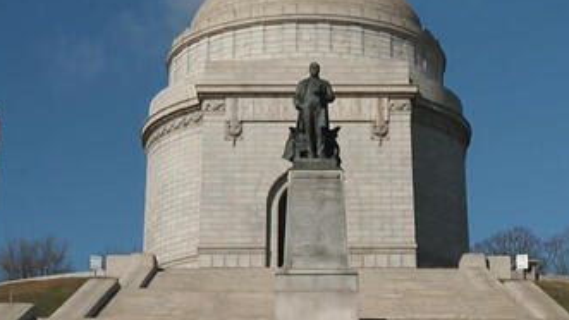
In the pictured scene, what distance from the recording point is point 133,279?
3004 cm

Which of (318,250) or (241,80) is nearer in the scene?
(318,250)

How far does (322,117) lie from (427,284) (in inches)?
329

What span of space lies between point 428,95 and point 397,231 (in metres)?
7.83

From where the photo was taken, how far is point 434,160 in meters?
44.3

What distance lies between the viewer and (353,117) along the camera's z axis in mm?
40506

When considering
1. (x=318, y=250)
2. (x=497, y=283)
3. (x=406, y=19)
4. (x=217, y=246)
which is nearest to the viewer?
(x=318, y=250)

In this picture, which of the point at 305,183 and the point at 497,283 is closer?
the point at 305,183

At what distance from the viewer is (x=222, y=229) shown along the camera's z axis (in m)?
39.1

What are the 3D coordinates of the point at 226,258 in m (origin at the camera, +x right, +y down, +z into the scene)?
(-2.03, 3.43, 38.72)

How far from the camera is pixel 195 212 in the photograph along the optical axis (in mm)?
42381

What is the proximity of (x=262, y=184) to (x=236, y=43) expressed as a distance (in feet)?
27.9

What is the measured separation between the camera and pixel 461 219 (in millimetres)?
45631

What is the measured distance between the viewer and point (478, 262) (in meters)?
31.6

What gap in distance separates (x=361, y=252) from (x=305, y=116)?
16.7m

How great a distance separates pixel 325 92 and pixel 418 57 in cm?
2535

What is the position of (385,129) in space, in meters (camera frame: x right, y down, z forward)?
(3.68, -1.09, 40.34)

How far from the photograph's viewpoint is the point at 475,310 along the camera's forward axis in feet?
84.6

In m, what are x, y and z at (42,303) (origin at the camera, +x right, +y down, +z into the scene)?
(-6.12, 3.63, 28.29)

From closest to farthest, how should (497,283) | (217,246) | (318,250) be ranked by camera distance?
(318,250)
(497,283)
(217,246)

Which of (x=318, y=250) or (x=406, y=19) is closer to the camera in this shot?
(x=318, y=250)

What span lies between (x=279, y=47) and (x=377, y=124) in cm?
659

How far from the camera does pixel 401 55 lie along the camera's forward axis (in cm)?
4642
